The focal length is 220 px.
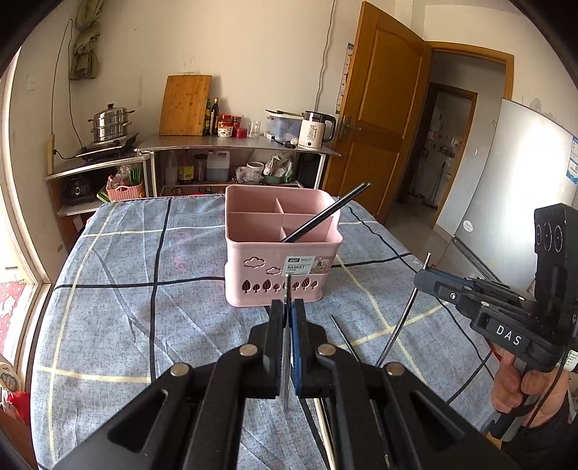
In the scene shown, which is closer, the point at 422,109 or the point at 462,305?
the point at 462,305

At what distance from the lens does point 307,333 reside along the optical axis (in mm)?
89

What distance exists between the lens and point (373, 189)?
1723mm

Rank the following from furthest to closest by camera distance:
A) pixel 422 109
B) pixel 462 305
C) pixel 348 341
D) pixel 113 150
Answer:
pixel 422 109 → pixel 113 150 → pixel 348 341 → pixel 462 305

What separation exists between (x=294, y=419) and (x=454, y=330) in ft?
1.077

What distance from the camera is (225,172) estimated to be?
1.432 meters

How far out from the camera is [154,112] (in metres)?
1.104

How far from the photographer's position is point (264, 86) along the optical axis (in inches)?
49.75

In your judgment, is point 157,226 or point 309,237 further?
point 157,226

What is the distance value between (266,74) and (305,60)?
326mm

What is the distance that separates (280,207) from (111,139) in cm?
120.4

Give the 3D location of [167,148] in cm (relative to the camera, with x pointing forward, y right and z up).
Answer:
(93.5, -60.4, 51.0)

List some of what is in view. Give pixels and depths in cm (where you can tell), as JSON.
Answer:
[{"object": "cloth", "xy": [144, 289], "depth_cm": 28.2}, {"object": "table stand steel shelves", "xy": [235, 144], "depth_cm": 110.9}, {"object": "thin metal utensil", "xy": [286, 362]}, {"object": "pink divided utensil basket", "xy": [281, 252], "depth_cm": 26.3}, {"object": "door", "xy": [379, 126], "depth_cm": 136.1}, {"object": "thin dark utensil", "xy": [343, 336], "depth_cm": 28.4}]

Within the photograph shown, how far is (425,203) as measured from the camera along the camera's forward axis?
3.295m

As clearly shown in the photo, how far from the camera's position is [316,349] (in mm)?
80

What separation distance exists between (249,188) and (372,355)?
0.287 metres

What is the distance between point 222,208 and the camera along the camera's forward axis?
511 mm

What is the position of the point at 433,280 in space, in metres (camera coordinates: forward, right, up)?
(0.150, 0.119, -0.026)
